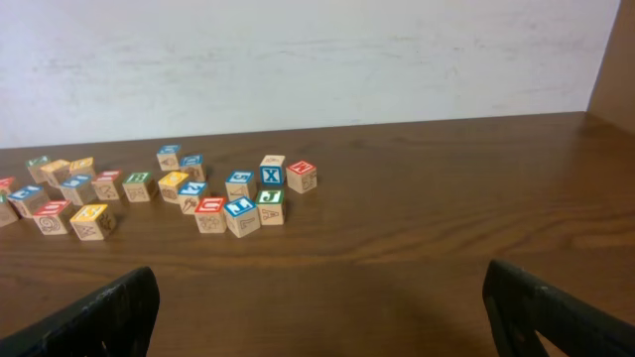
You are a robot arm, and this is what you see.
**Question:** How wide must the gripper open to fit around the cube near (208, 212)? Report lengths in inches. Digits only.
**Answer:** 1.3

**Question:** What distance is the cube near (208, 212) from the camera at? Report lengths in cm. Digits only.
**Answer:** 35.9

